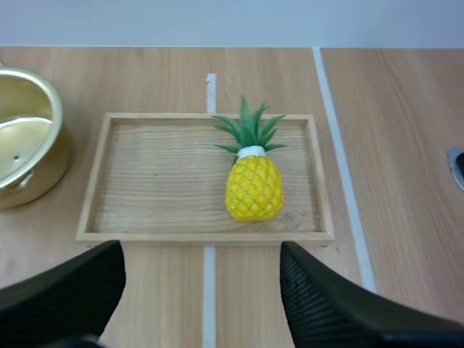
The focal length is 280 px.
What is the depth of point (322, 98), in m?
0.394
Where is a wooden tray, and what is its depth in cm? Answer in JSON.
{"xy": [156, 188], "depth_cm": 31.9}
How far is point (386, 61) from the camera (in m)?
0.429
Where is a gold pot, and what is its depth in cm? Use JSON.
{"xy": [34, 138], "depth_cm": 34.5}
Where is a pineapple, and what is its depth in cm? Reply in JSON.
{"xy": [255, 188], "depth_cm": 26.0}
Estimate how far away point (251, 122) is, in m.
0.294
